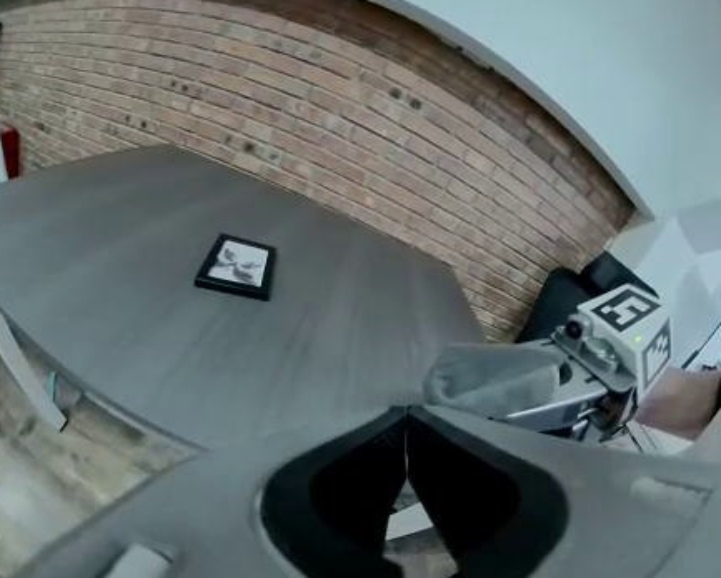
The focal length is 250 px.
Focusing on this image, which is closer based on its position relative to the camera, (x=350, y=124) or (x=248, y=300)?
(x=248, y=300)

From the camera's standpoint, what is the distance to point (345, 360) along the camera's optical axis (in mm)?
370

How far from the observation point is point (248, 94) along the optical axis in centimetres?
73.8

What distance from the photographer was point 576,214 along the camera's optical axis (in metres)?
0.79

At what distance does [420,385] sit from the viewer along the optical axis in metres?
0.38

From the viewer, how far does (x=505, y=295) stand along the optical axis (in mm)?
1015

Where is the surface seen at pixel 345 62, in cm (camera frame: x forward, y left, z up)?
(66.6, 8.1, 73.2)

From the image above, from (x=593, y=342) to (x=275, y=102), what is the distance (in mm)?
1037

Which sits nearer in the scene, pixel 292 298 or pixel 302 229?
pixel 292 298

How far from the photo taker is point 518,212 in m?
0.83

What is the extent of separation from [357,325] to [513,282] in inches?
34.16

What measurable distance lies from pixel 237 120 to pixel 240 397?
3.072 ft

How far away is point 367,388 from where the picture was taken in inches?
13.42

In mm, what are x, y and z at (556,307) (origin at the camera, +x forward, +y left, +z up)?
(761, -726, -72)

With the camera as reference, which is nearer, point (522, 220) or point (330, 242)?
point (330, 242)

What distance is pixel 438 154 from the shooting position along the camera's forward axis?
0.78m

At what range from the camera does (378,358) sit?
1.305ft

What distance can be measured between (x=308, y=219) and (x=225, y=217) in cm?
25.3

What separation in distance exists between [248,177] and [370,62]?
1.854ft

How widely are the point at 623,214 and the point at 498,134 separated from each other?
750 mm

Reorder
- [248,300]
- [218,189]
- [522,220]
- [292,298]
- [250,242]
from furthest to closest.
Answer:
[522,220]
[218,189]
[250,242]
[292,298]
[248,300]

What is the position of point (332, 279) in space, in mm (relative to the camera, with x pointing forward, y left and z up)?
(538, 60, 21)

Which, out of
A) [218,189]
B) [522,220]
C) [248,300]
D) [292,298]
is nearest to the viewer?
[248,300]
